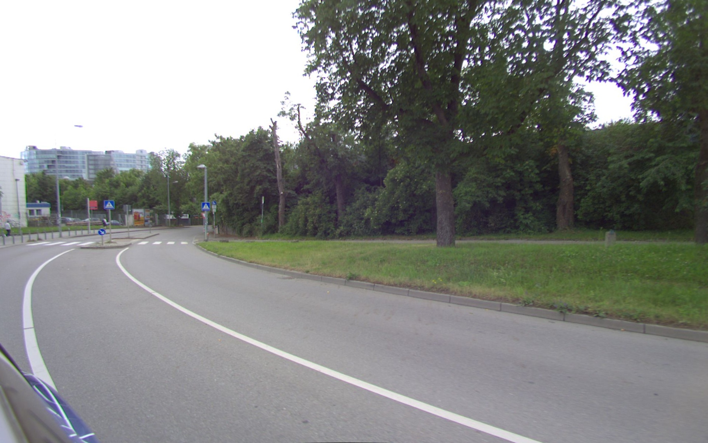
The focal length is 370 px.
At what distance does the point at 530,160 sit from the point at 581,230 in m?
5.39

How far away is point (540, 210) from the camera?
67.9ft

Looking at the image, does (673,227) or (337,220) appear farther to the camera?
(337,220)

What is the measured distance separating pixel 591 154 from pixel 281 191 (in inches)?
834

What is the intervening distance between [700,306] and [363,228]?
19896 millimetres

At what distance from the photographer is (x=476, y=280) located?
775 cm

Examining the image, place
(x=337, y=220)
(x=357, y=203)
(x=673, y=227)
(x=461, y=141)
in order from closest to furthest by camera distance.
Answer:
(x=461, y=141)
(x=673, y=227)
(x=357, y=203)
(x=337, y=220)

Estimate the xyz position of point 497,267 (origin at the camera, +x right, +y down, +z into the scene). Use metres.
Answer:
(3.40, 1.04, 8.41)

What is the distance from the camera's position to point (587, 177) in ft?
66.7

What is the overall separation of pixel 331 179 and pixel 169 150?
53.8m

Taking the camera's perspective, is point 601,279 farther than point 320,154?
No

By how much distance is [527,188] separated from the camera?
20.2m

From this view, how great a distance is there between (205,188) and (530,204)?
108ft

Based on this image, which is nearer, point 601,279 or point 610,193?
point 601,279

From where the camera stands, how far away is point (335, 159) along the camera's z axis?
24.6m

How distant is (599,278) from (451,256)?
11.4ft

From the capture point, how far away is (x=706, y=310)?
505 centimetres

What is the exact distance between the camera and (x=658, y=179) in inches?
611

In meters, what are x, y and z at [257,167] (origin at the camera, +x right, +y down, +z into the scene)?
(-7.65, -4.26, 30.82)

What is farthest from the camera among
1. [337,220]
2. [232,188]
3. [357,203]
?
[232,188]

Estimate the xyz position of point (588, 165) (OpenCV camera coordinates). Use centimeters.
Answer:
(1380, -307, 2118)

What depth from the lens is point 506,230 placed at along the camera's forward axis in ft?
67.8

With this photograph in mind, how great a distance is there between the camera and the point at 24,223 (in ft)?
157
